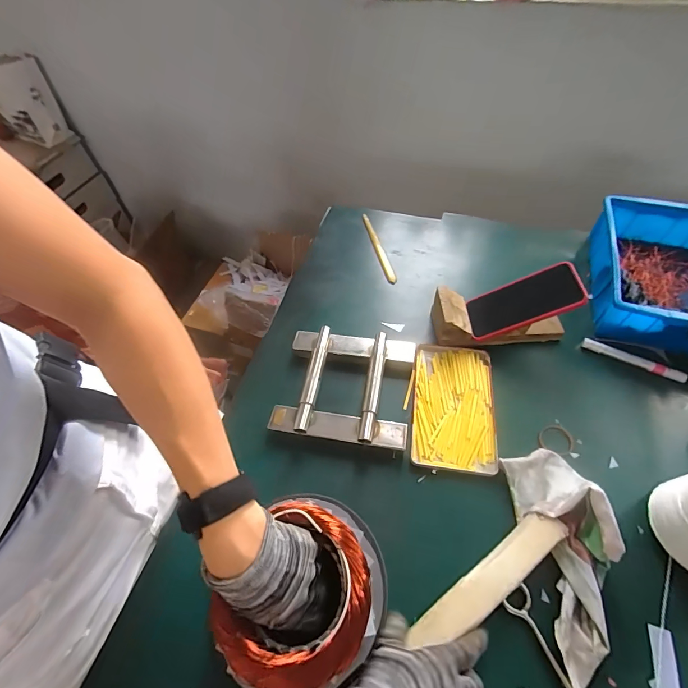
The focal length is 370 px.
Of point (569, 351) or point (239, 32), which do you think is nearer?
point (569, 351)

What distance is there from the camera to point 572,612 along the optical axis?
1.282ft

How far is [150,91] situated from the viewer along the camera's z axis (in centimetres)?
156.7

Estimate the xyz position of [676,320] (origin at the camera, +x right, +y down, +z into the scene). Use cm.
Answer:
(48.0, -3.4, 52.8)

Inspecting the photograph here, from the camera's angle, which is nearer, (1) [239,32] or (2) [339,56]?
(2) [339,56]

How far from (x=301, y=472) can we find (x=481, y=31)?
114.0 cm

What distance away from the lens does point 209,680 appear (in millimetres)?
390

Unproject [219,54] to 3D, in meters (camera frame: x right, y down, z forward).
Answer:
(-0.471, -1.092, 1.379)

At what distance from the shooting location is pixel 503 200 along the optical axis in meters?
1.473

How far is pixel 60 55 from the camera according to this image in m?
1.483

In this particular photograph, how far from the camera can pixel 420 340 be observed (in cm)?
61.6

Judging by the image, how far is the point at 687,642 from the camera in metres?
0.382

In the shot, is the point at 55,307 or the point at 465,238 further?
the point at 465,238

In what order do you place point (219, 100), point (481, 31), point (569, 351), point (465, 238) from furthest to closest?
1. point (219, 100)
2. point (481, 31)
3. point (465, 238)
4. point (569, 351)

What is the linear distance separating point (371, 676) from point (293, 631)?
2.95 inches

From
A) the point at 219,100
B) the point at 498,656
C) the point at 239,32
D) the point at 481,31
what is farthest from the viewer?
the point at 219,100

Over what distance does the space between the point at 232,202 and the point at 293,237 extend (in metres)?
0.632

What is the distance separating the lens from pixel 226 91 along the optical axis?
58.17 inches

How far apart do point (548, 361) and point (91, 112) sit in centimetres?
206.4

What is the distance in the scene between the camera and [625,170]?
1232 millimetres

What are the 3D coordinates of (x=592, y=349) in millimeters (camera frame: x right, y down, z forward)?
(398, 9, 585)

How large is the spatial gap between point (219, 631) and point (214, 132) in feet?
6.162

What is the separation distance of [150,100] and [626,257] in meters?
1.881
